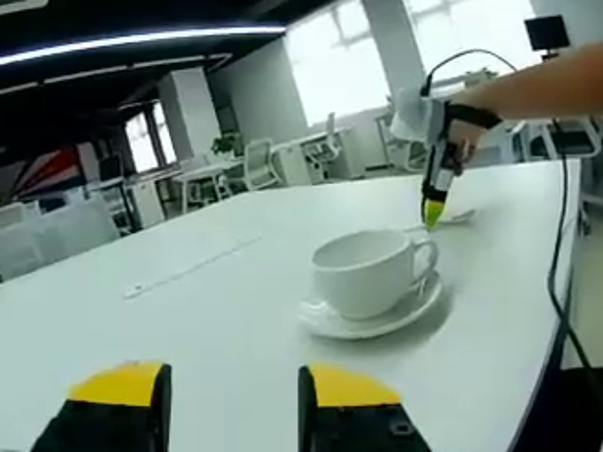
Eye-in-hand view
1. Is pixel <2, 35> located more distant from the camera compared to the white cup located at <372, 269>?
yes
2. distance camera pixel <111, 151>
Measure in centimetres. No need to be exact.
about 492 centimetres
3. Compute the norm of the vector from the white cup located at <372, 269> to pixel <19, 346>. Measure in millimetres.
about 489 millimetres
